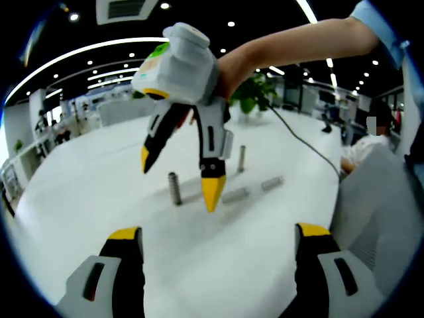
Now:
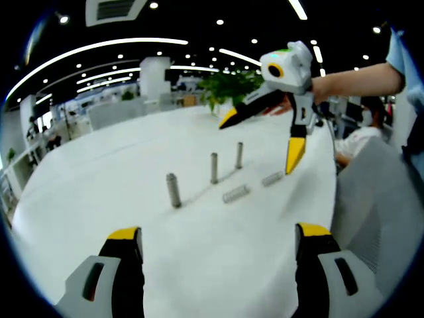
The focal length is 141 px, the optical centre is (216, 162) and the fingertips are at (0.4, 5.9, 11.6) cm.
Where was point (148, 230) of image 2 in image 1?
[148, 226]
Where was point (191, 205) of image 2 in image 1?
[191, 203]
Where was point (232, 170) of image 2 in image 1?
[234, 172]
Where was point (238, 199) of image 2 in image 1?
[238, 201]
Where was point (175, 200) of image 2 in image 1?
[176, 198]
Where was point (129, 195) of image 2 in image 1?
[133, 192]
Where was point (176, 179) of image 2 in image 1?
[177, 178]
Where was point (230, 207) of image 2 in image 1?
[229, 208]
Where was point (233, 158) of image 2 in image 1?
[236, 161]
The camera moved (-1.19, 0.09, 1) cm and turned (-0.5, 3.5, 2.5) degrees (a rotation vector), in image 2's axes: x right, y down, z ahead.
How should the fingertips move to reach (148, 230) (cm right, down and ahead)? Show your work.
In image 1: (148, 226)
Lens distortion: too large to triangulate
Depth: about 16.1 cm
Right of the camera: about -9.4 cm
Down from the camera: about 9.3 cm
Offset = (right, down, depth) - fingertips = (-9.4, 9.3, 16.1) - (0.4, 5.9, 11.6) = (-9.8, 3.4, 4.5) cm
Between the fingers? no
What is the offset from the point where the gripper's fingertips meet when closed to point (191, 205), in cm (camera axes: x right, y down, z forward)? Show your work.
In image 1: (191, 203)
Lens distortion: small
Corrected for the turn = (191, 203) rotated by (0.5, -3.5, -2.5) degrees = (184, 203)
Shift in x = 184 - 191 = -7 px, too small to triangulate
Depth: about 20.9 cm
Right of the camera: about -3.9 cm
Down from the camera: about 6.6 cm
Offset = (right, down, depth) - fingertips = (-3.9, 6.6, 20.9) - (0.4, 5.9, 11.6) = (-4.3, 0.7, 9.3) cm
Between the fingers? no
